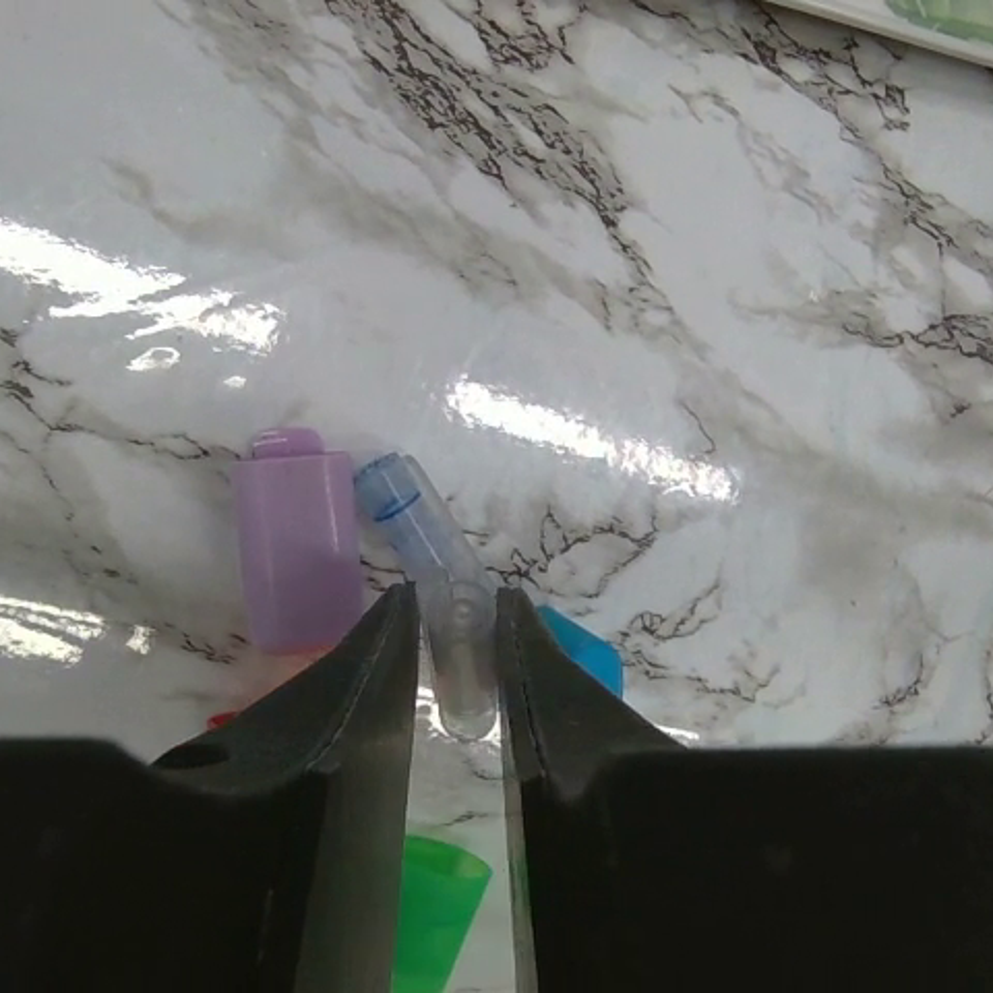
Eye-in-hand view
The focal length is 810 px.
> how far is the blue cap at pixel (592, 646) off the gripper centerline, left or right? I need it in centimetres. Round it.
Maybe 3 cm right.
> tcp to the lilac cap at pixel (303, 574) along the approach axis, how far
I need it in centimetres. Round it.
Approx. 1 cm.
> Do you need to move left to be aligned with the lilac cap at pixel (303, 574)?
Yes.
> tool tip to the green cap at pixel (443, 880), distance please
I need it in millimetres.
74 mm.
